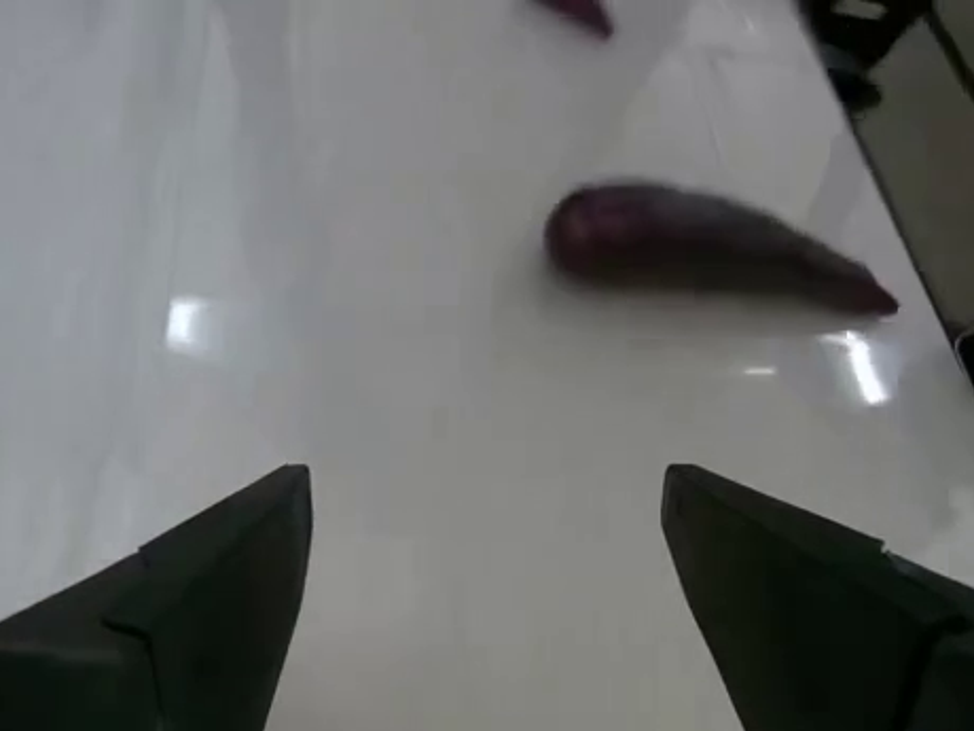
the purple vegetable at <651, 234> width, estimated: 37 mm.
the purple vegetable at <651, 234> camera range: 258 mm.
